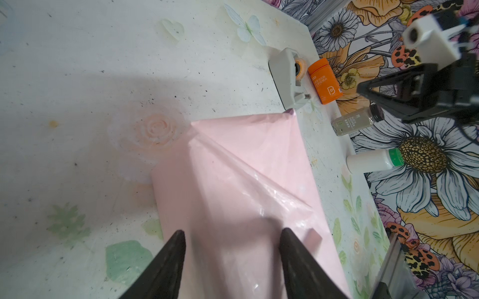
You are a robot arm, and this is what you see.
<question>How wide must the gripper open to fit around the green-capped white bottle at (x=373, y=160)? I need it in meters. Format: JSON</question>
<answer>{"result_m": 0.051}</answer>
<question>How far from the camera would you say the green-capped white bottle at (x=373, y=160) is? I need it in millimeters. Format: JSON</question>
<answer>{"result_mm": 424}</answer>
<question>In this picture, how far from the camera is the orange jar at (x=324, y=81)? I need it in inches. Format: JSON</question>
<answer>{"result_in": 17.9}</answer>
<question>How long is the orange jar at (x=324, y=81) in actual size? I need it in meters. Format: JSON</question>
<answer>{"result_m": 0.110}</answer>
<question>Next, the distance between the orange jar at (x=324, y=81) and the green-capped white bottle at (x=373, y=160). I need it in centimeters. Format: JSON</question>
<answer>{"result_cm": 22.6}</answer>
